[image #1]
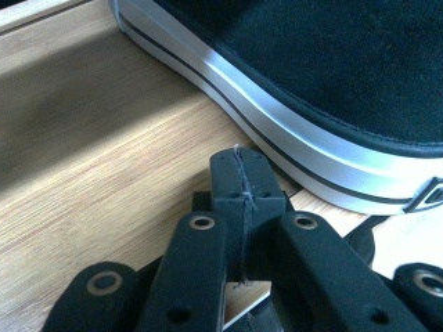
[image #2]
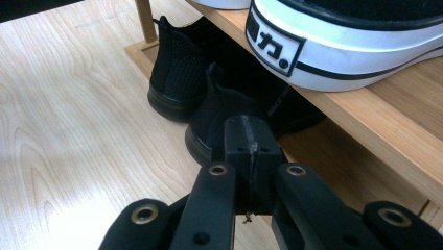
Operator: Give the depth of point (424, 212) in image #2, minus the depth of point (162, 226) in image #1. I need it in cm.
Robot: 15cm
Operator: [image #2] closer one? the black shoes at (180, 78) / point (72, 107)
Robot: the black shoes at (180, 78)
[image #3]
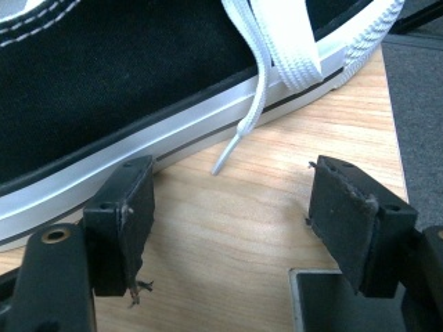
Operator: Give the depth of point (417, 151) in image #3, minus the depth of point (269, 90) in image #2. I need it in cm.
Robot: 66cm
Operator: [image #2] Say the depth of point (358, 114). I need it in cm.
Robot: 10cm
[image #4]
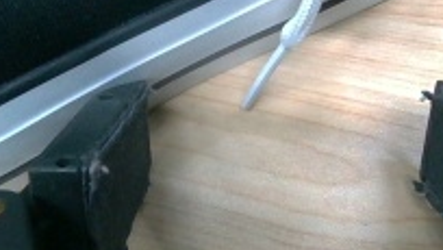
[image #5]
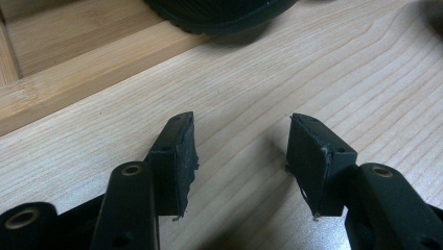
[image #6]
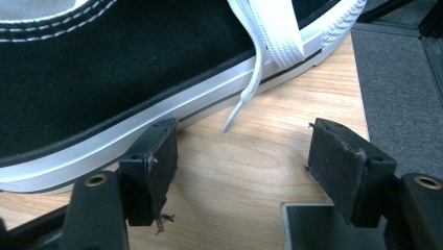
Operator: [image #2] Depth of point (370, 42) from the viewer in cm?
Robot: 8cm
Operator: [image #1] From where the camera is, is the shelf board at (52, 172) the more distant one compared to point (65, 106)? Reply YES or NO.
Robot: NO
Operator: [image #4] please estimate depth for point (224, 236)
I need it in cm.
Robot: 11cm
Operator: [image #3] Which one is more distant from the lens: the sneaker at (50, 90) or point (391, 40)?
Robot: point (391, 40)
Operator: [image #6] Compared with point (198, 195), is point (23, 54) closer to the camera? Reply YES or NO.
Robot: YES
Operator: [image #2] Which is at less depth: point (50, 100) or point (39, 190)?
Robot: point (39, 190)
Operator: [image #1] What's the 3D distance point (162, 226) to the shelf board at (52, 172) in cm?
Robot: 5cm
